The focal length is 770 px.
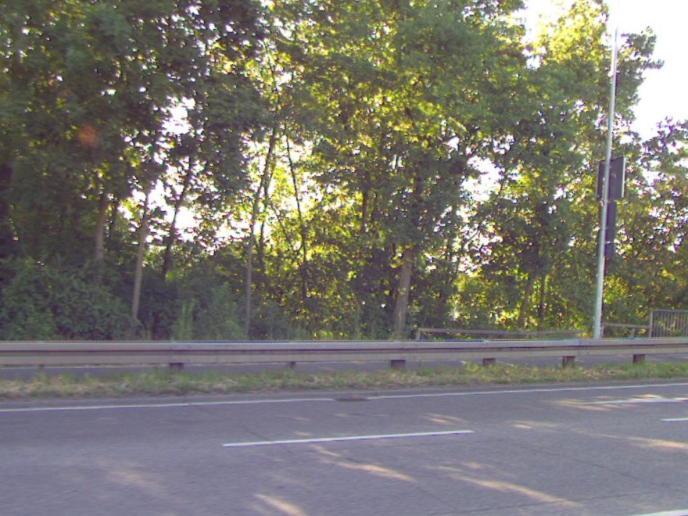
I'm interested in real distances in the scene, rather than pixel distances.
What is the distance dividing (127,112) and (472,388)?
7.26m

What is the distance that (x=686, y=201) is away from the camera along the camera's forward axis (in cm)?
2171

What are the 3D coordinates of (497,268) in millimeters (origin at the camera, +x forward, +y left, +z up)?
(21019, -4101, -287)

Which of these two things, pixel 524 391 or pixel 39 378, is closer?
pixel 39 378

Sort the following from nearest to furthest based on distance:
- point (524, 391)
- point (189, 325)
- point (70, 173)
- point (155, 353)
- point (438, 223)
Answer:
point (155, 353)
point (524, 391)
point (70, 173)
point (189, 325)
point (438, 223)

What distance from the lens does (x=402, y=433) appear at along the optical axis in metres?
8.42

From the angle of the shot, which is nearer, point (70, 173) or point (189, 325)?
point (70, 173)

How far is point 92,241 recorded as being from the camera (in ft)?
54.9

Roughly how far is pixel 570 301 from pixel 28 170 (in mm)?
13913

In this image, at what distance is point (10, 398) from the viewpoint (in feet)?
32.8

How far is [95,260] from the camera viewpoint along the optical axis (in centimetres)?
1467

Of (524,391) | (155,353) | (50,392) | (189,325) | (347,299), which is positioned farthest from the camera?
(347,299)

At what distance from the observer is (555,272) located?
2121 cm

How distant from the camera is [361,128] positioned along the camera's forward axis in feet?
59.3

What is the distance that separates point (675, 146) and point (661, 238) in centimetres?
263

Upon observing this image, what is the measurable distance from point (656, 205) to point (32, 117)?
18417mm

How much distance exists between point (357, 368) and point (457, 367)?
2.01m

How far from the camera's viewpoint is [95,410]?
31.9 feet

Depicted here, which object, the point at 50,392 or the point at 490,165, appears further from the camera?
the point at 490,165

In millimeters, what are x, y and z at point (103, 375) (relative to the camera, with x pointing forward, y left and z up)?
(11290, 3616, -1698)

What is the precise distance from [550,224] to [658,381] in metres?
5.91

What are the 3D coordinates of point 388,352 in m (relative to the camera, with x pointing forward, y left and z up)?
(13.16, -0.75, -1.56)

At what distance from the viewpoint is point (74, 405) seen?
991 centimetres
